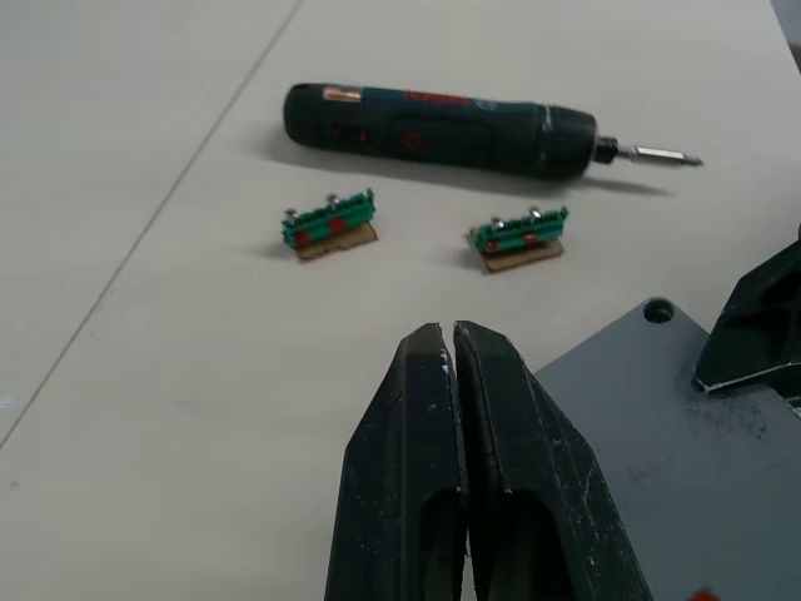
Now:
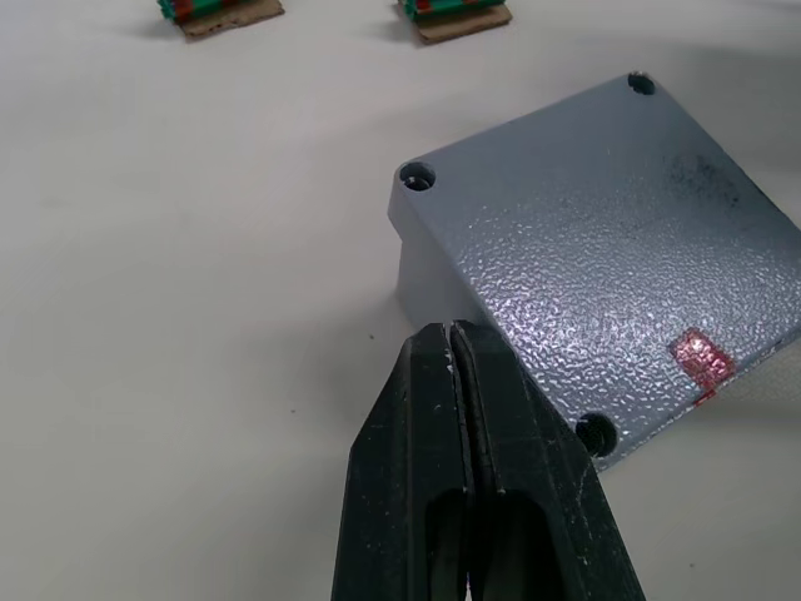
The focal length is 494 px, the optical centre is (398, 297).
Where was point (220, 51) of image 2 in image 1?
[326, 272]
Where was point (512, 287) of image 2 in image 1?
hidden
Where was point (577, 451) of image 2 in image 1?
on the gripper
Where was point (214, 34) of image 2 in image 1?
[322, 257]
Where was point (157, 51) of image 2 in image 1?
[277, 270]
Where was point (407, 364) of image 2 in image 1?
on the gripper
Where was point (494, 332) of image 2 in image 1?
on the gripper
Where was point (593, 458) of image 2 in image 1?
on the gripper
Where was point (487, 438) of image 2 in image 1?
on the gripper
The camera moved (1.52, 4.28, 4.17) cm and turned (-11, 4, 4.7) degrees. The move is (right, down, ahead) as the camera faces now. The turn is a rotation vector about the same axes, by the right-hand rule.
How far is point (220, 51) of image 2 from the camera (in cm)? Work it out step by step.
In image 1: (326, 272)
Lens distortion: small
With the camera's turn undone = (326, 272) rotated by (11, -4, -4.7) degrees = (282, 182)
Disparity in y = 182 - 51 = 131 px
Pixels from centre = 182 - 297 = -115 px
Depth = (focal length × move down - pixels from centre × move ahead) / disparity = (494 × 4.28 - (-115) × 4.17) / 131 = (2114.32 - (-479.55)) / 131 = 2593.87 / 131 = 19.8 cm
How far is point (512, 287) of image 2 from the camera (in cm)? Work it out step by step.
In image 1: hidden, so can't triangulate
Estimated depth ≈ 9.8 cm
